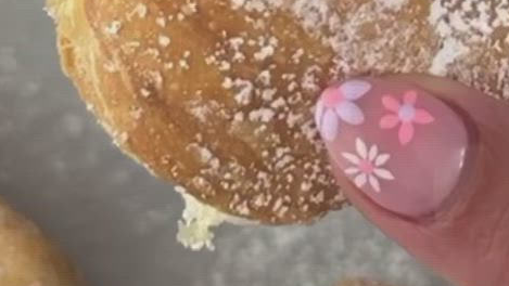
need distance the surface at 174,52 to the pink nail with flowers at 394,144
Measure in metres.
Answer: 0.025
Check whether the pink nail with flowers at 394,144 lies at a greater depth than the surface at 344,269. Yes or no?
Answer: No
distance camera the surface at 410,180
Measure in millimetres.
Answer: 264
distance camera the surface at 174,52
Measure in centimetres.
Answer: 26.7
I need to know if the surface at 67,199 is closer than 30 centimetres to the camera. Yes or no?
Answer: No
